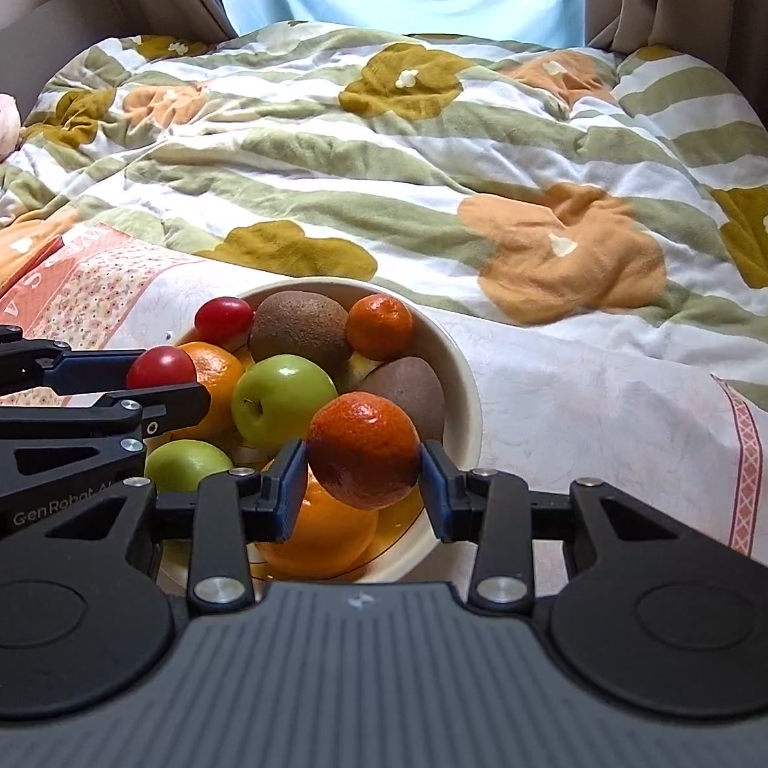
If the small red fruit @ (223, 319) were picked up and set down at the small mandarin @ (379, 326), which way would it have moved across the image: left or right? Answer: right
On screen, is the small mandarin @ (379, 326) positioned down or up compared with the orange mandarin @ (363, 451)? Answer: up
If the robot picked up the orange mandarin @ (363, 451), which horizontal direction would it need to carry it to reach the small red fruit @ (223, 319)? Answer: left
